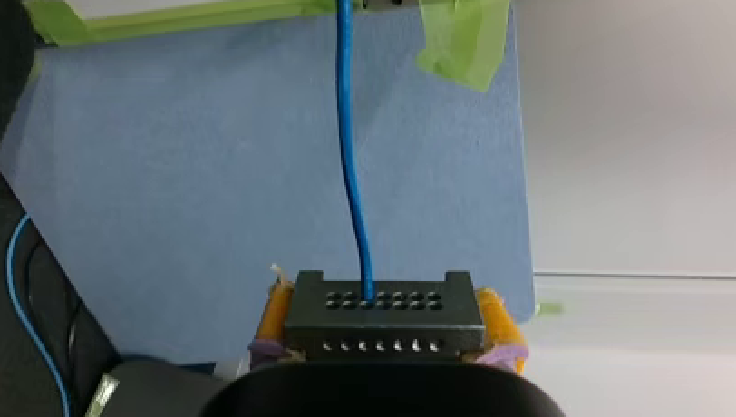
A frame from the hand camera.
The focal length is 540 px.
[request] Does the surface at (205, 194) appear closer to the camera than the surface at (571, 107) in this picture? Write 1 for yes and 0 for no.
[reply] 0
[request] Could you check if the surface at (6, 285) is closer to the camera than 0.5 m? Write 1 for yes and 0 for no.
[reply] 0
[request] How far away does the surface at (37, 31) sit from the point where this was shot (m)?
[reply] 0.564 m
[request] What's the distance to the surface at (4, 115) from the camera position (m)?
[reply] 0.538 m
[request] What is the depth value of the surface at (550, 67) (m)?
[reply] 0.585 m
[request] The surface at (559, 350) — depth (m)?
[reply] 0.980 m
